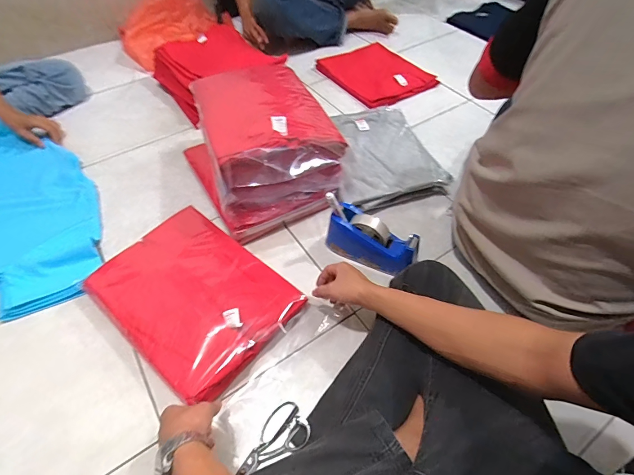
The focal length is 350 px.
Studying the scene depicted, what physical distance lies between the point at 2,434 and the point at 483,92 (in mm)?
1070

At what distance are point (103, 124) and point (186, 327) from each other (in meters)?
0.831

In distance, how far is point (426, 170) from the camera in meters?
0.881

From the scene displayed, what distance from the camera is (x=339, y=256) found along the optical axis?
789 mm

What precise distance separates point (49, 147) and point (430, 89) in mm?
1165

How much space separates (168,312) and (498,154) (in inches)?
25.04

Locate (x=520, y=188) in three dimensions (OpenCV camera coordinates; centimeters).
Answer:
(30.5, -7.4, 52.3)

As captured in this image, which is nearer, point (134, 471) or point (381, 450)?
point (381, 450)

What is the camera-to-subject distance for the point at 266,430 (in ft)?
1.900

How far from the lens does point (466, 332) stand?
45.6cm

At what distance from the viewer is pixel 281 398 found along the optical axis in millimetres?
611

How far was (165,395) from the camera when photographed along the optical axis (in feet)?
2.034

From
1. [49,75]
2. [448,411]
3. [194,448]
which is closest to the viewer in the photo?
[194,448]

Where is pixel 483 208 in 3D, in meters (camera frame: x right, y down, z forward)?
(0.291, -0.051, 0.608)

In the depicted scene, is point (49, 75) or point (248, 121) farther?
point (49, 75)

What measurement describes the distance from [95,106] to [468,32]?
4.375 feet

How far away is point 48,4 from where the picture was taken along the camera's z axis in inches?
49.41

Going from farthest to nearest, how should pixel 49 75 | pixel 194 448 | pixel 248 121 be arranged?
pixel 49 75
pixel 248 121
pixel 194 448

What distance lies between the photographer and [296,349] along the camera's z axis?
0.664 metres

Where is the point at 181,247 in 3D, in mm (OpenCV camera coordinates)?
(-291, 21, 751)

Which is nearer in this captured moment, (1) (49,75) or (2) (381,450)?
(2) (381,450)

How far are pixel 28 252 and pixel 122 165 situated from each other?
33.9 cm

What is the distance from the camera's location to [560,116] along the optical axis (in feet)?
1.494
